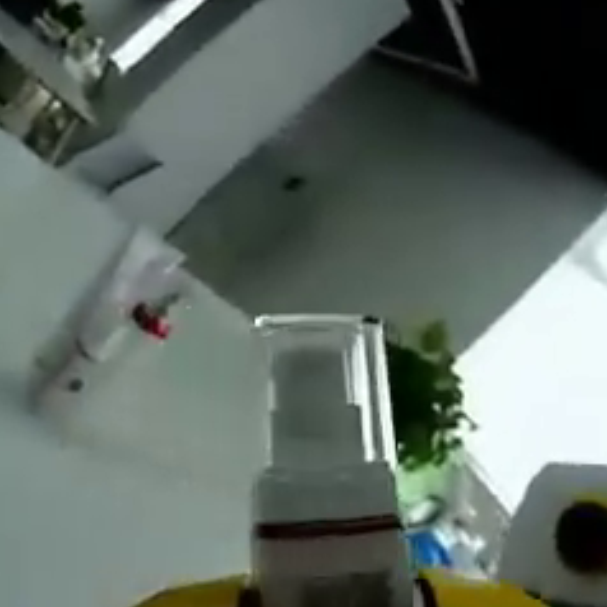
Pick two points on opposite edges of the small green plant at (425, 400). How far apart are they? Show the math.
Physical size: about 29.4 cm
Edges: (411, 338), (439, 462)
Size in pixels = sqrt((439 - 411)^2 + (462 - 338)^2) = 127 px
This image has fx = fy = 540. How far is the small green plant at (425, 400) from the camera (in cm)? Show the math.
Depth = focal length * physical size / size in pixels = 540 * 29.4 / 127 = 125.0 cm
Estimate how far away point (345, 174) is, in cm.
341.8
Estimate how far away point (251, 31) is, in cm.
254.6
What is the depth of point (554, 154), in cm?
296.8
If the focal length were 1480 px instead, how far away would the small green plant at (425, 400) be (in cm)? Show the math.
Depth = focal length * physical size / size in pixels = 1480 * 29.4 / 127 = 342.6 cm
